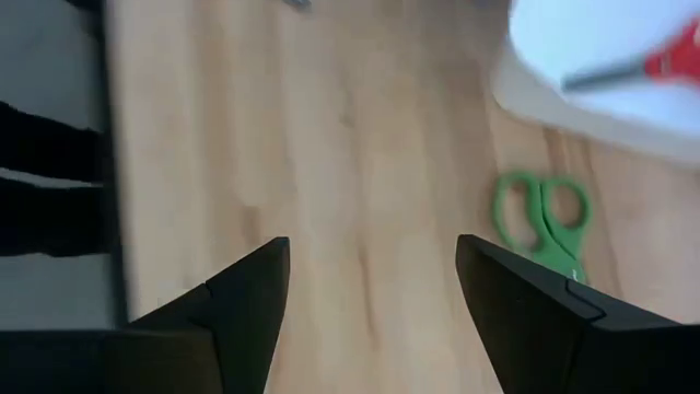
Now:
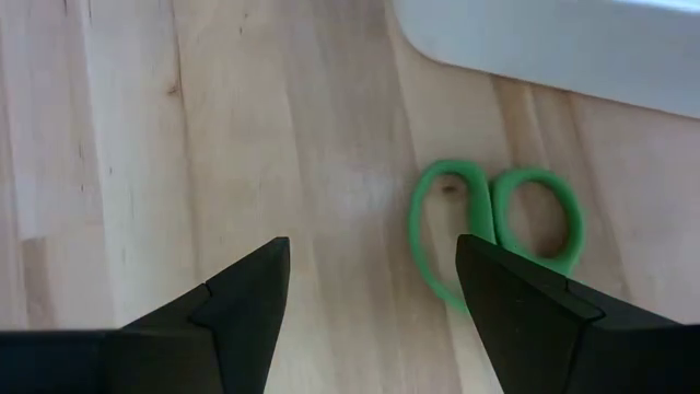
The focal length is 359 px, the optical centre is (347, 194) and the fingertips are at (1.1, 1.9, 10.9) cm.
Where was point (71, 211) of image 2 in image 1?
[277, 192]
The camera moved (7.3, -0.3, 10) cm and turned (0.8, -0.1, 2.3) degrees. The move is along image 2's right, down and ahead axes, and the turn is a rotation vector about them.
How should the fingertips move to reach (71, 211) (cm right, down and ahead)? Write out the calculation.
Match in image 1: (277, 192)
Lens distortion: small
With the camera's turn undone = (277, 192) rotated by (-0.8, 0.1, -2.3) degrees = (278, 200)
Shift in x = 278 − 71 = 207 px
Pixels from centre = 278 − 347 = -69 px
Depth = (focal length × move right − pixels from centre × move ahead) / shift = (359 × 7.3 − (-69) × 10) / 207 = (2620.7 − (-690)) / 207 = 3310.7 / 207 = 16.0 cm
Right of the camera ≈ -12.5 cm
Down from the camera ≈ 0.8 cm
Offset = (right, down, depth) − fingertips = (-12.5, 0.8, 16.0) − (1.1, 1.9, 10.9) = (-13.6, -1.1, 5.1) cm
If I closed now, would that point be between the fingertips? no
